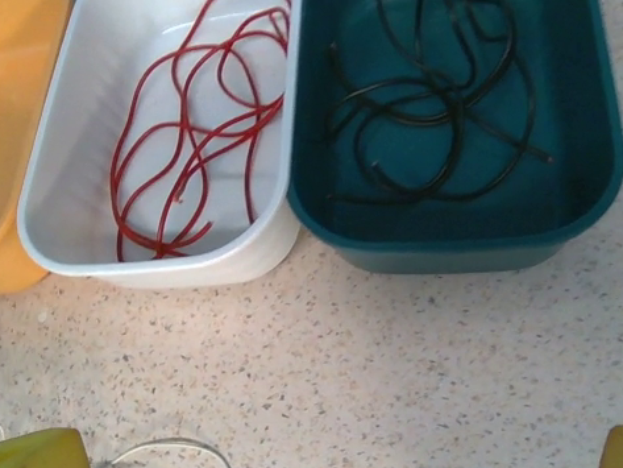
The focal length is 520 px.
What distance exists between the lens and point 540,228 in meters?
0.287

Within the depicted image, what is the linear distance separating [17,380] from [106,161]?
0.155 metres

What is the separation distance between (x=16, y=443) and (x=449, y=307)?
0.237m

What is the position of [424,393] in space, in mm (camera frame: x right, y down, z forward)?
(61, 85, 268)

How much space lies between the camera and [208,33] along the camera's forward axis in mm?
409

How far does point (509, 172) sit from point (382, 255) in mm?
114

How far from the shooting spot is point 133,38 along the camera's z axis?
1.330 feet

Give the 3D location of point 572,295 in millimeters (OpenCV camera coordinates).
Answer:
(142, 34, 271)

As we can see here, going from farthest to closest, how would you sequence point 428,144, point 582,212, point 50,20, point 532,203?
point 50,20
point 428,144
point 532,203
point 582,212

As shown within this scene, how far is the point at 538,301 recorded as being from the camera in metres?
0.274

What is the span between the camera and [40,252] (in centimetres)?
28.5

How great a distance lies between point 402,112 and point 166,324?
7.94 inches

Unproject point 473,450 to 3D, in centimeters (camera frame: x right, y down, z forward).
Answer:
(8.2, 10.9, 25.1)

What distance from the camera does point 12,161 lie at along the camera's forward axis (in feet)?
1.336

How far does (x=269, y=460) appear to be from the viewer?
0.272 meters

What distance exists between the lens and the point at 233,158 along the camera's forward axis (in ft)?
1.165

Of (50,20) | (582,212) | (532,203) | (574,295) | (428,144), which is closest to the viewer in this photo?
(582,212)

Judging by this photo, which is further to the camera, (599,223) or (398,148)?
(398,148)

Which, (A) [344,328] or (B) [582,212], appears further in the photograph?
(A) [344,328]

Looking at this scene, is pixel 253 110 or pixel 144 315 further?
pixel 253 110

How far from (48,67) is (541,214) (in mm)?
322

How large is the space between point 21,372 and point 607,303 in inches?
13.93

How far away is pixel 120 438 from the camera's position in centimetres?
29.8
